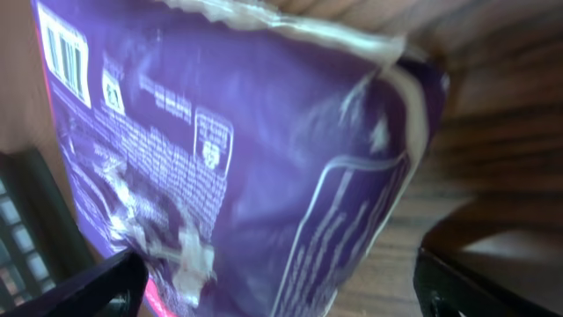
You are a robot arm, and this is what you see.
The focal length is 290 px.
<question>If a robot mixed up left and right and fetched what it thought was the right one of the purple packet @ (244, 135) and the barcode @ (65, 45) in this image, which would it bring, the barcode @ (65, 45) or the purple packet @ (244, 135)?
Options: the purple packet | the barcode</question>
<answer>the barcode</answer>
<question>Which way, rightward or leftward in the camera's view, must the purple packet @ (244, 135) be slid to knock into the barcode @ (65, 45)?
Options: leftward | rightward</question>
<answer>leftward</answer>
